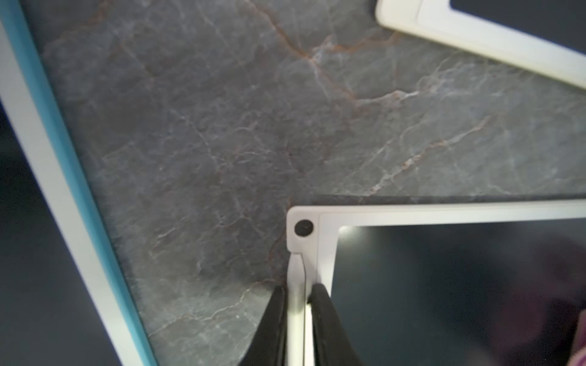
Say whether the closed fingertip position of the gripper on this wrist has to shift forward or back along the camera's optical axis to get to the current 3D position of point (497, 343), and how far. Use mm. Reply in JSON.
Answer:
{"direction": "forward", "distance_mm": 23}

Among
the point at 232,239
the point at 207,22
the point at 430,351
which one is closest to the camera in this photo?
the point at 207,22

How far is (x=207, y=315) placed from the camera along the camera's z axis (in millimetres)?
98

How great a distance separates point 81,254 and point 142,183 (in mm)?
37

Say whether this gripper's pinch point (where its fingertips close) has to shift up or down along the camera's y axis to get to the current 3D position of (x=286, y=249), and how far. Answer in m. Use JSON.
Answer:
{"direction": "up", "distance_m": 0.022}

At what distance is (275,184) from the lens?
8.1cm

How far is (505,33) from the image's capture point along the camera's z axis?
0.07 meters

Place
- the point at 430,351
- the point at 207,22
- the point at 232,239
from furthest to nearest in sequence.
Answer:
the point at 430,351
the point at 232,239
the point at 207,22

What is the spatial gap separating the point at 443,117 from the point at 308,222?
0.212 feet

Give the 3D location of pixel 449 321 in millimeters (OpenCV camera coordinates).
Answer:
(82, 70, 108)

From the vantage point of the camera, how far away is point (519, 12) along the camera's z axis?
69 millimetres

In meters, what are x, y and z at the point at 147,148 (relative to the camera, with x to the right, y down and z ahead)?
(-0.052, -0.011, 0.073)

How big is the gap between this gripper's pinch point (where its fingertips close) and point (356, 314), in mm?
33

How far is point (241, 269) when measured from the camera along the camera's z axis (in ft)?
0.30

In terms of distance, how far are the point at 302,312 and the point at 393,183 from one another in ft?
0.22

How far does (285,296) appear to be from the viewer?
89 millimetres

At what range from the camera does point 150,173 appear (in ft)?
0.25

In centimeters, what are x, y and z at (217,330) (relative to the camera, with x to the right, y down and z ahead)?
(-3.8, 7.0, 10.1)

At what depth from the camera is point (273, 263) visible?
0.09 metres

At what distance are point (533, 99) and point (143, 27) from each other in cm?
14.1

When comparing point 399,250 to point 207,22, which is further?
point 399,250

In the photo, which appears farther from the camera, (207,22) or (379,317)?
(379,317)

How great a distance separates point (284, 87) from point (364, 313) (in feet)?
0.34

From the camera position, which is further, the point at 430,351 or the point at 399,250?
the point at 430,351

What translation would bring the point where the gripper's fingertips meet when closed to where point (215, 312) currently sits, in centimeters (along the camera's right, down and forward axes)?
(-3.7, 0.9, 0.3)

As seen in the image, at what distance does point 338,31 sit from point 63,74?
89 mm

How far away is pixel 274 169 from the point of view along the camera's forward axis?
0.08m
